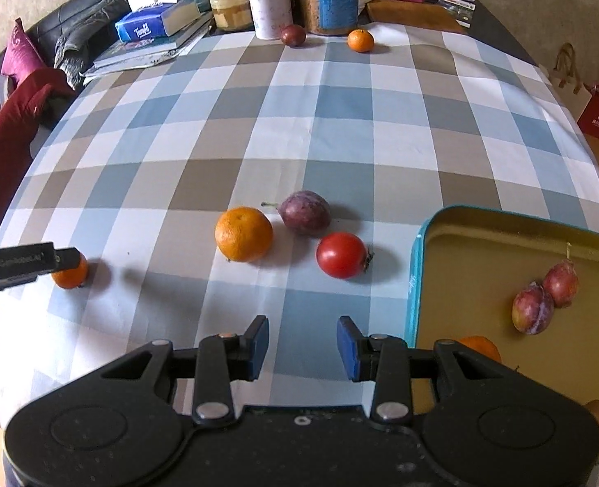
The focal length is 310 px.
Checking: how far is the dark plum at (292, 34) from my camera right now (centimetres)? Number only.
38.0
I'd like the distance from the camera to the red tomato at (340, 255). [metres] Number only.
0.211
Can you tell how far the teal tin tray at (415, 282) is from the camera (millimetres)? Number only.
195
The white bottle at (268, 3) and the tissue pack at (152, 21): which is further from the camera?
tissue pack
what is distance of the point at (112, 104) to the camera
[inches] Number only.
15.6
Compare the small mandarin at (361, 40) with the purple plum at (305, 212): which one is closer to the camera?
purple plum
